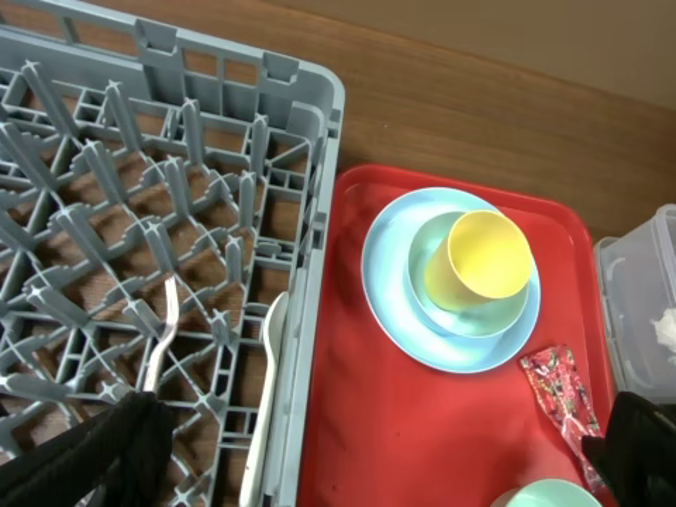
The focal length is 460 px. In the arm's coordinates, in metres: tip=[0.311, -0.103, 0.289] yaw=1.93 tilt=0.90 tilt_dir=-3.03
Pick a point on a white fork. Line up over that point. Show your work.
White fork: pixel (154, 369)
Where the gripper would land: (288, 437)
Offset right in the image: about -0.093 m
Offset up in the image: about 0.047 m
Image right, in the arm's axes = (cos(yaw), sin(yaw)) = (cos(1.93), sin(1.93)) = (-0.352, 0.936)
Image up, in the arm's axes = (-sin(yaw), cos(yaw)) = (-0.936, -0.352)
Move = offset right * image right + offset up * image up = -0.093 * (-0.352, 0.936) + 0.047 * (-0.936, -0.352) = (-0.011, -0.104) m
New position = tip + move = (0.311, -0.103) + (-0.011, -0.104) = (0.300, -0.207) m
Length of the move = sqrt((-0.011)^2 + (-0.104)^2) = 0.105 m
Lined up before moving (within 0.02 m)? 0.105 >= 0.02, so no
